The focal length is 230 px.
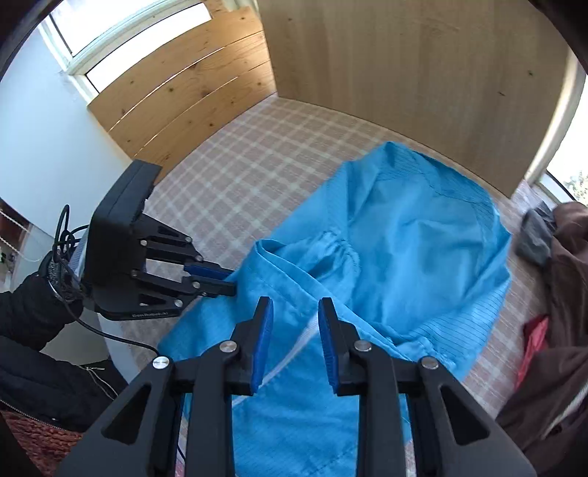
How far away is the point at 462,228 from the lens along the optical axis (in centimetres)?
22.1

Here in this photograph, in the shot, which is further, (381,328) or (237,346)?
(381,328)

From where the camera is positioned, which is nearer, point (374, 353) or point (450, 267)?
point (374, 353)

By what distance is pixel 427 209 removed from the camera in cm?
24.9

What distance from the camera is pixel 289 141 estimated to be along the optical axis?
0.377 meters

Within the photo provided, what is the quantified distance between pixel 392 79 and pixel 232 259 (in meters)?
0.365

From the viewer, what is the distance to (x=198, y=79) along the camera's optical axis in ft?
1.219

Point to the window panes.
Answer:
[142, 36]

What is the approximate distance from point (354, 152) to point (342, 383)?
0.336 meters

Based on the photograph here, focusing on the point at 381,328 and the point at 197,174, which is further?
the point at 197,174

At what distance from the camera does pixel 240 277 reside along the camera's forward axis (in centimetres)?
21.7

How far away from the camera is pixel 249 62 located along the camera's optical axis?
40.5 cm

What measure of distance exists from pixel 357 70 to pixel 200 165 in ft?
1.156

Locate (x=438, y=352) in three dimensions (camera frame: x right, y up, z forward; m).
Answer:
(0.144, -0.107, 0.175)

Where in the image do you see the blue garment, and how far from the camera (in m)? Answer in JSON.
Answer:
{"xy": [422, 249], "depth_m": 0.230}

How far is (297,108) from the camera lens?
0.427 m

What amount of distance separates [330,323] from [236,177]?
0.333m

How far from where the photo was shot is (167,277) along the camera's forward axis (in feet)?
1.030

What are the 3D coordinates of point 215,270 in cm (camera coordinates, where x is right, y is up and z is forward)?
(-8.3, -2.6, 22.8)
